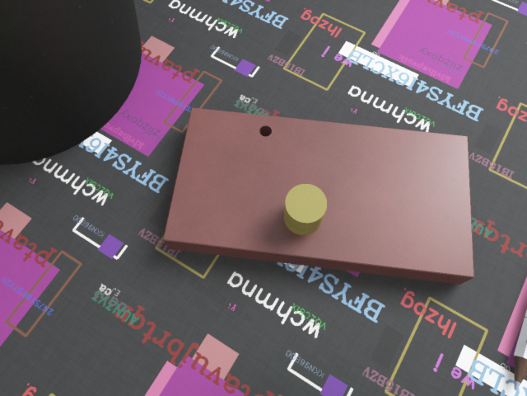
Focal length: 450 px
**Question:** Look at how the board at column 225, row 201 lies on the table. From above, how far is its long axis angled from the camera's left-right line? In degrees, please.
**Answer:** 7

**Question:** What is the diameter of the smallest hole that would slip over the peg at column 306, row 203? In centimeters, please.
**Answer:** 2.2

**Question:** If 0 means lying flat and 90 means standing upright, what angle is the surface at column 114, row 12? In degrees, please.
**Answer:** 84

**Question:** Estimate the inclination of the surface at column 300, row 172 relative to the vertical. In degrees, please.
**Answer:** 90

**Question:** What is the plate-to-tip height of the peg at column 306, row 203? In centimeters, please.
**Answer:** 2.2

